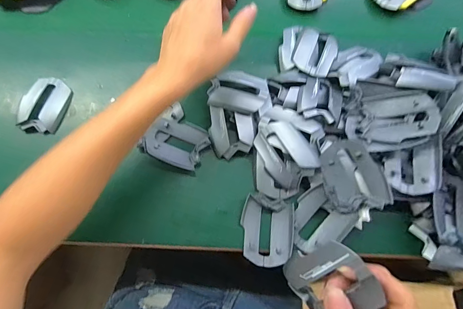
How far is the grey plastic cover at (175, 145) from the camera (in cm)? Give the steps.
Endpoints: (141, 138), (200, 162)
Physical size ≈ 8.5 cm
Size in the image = √((200 − 141)² + (162 − 138)²) = 64 px
Focal length ≈ 300 px
Distance = focal length × physical size ÷ size in the image = 300 × 8.5 ÷ 64 = 39.8 cm
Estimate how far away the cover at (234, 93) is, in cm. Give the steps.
Endpoints: (208, 89), (270, 103)
Physical size ≈ 8.7 cm
Size in the image = √((270 − 208)² + (103 − 89)²) = 64 px
Distance = focal length × physical size ÷ size in the image = 300 × 8.7 ÷ 64 = 40.8 cm
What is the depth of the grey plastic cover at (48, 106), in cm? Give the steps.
Endpoints: (18, 106), (69, 106)
Physical size ≈ 7.2 cm
Size in the image = 69 − 18 = 51 px
Distance = focal length × physical size ÷ size in the image = 300 × 7.2 ÷ 51 = 42.4 cm
